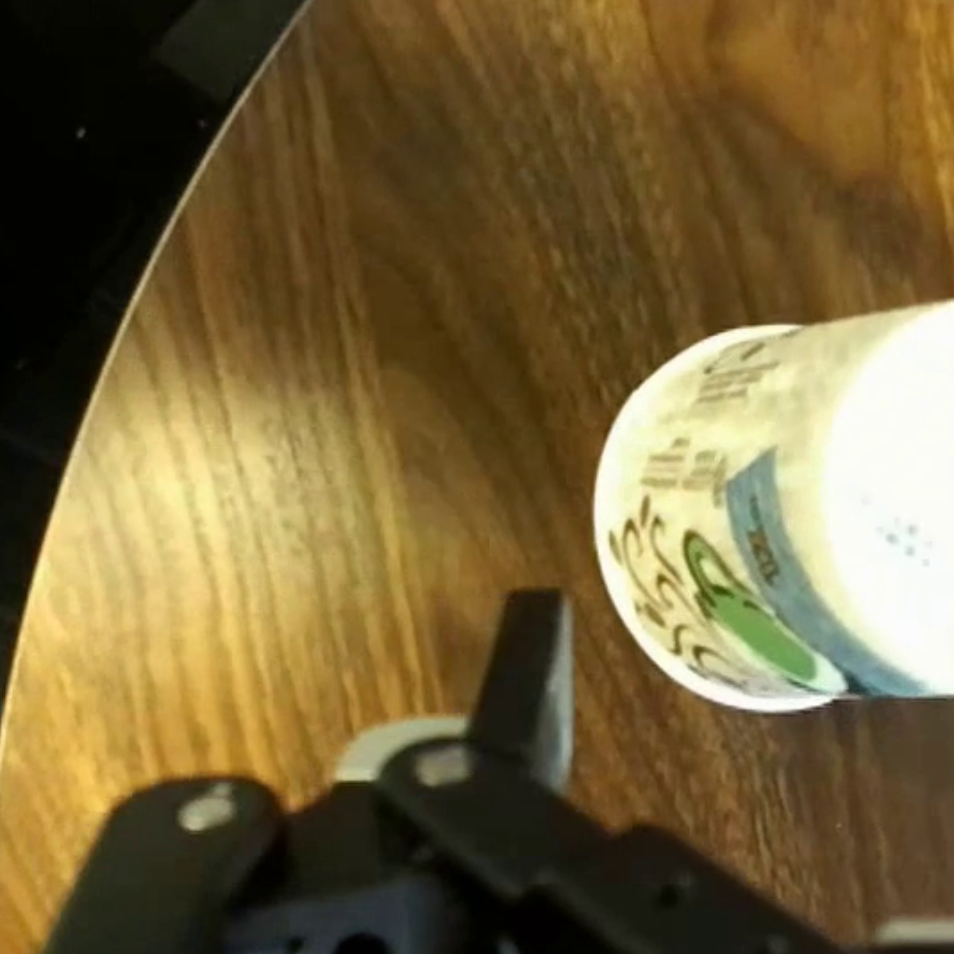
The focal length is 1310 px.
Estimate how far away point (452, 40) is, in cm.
29.2
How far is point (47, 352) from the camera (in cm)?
123.7
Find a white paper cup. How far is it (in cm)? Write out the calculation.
Position in the image: (895, 504)
Edge pixels: (879, 313), (905, 696)
Size in the image = √((905 - 879)² + (696 - 313)²) = 384 px
Physical size ≈ 5.7 cm
Depth = focal length · physical size / size in the image = 1310 · 5.7 / 384 = 19.4 cm
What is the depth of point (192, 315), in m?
0.28
